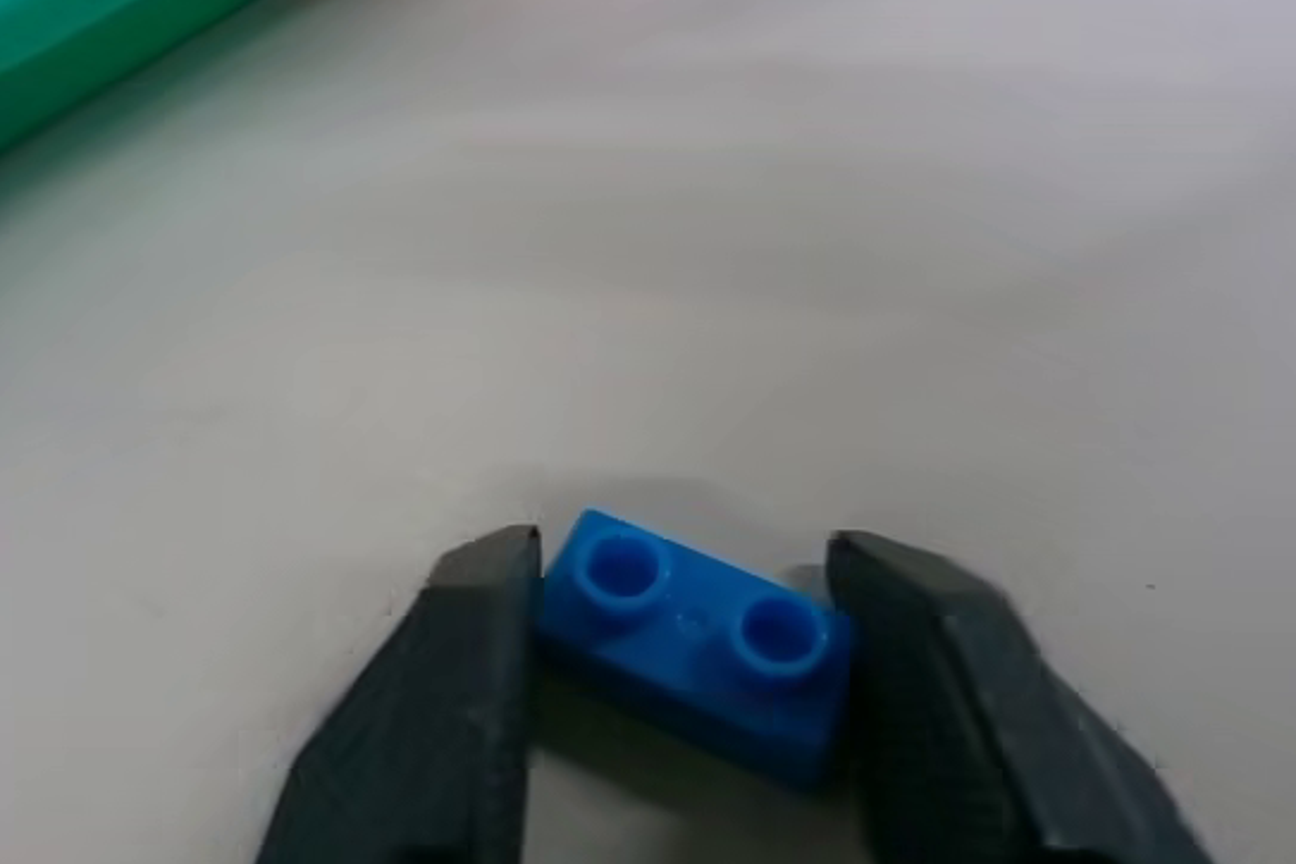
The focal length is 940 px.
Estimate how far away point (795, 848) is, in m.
0.09
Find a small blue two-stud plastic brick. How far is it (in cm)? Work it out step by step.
Pixel: (698, 643)
Edge pixels: (546, 583), (847, 711)
Size in pixels = sqrt((847 - 546)**2 + (711 - 583)**2) = 327 px
Actual size ~ 3.4 cm
Depth = focal length * actual size / size in pixels = 940 * 3.4 / 327 = 9.8 cm
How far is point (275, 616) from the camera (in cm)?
10.4
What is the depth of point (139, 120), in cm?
16.7
